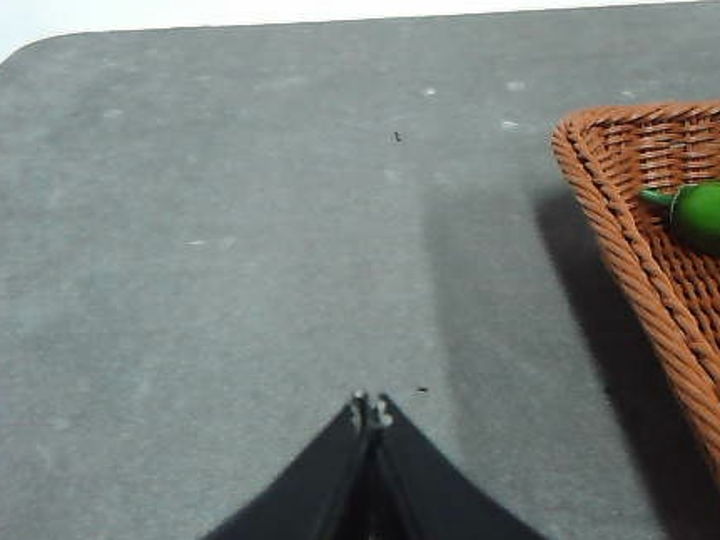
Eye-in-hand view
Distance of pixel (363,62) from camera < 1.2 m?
yes
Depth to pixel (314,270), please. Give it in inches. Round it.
15 in
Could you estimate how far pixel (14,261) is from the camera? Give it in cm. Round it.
40 cm
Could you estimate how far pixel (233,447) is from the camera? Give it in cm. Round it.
29 cm
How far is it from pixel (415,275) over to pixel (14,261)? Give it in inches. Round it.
8 in
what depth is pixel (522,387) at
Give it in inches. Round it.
12 in
